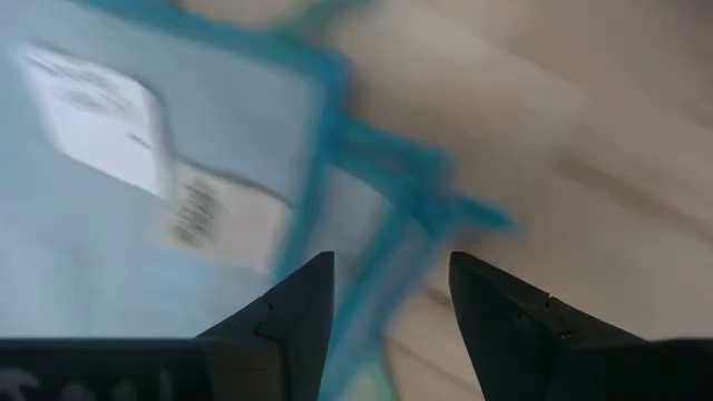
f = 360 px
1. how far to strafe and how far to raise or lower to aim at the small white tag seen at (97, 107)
4.3 inches to the left, 1.7 inches up
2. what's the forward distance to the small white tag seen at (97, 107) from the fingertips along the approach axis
1.7 inches
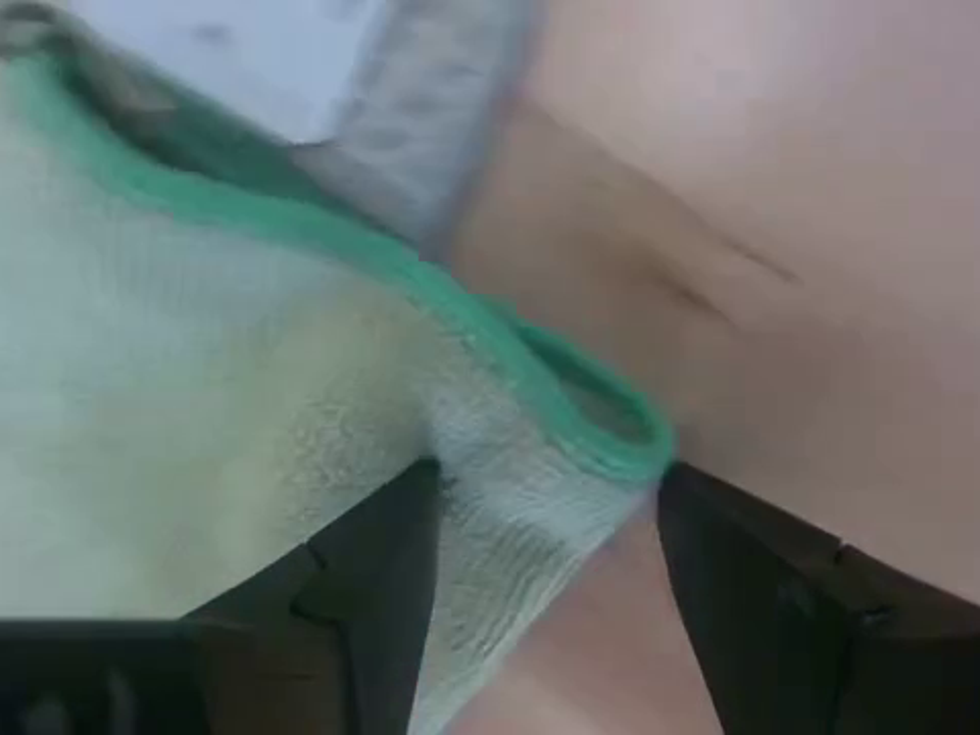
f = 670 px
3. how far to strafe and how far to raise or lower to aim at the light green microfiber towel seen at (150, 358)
2.9 inches to the left, 0.6 inches up
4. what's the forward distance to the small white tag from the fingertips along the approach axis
0.8 inches
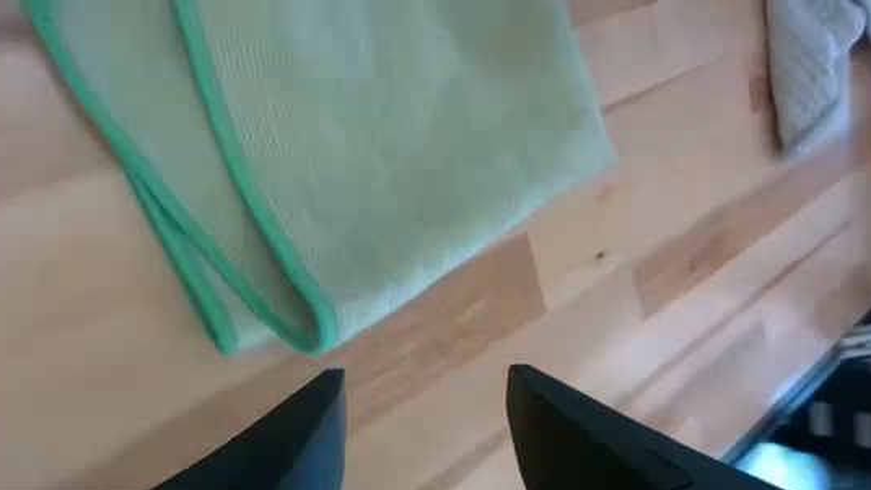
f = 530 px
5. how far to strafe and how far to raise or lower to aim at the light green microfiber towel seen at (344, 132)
0.9 inches to the left, 1.8 inches up
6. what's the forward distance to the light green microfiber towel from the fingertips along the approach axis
4.9 inches
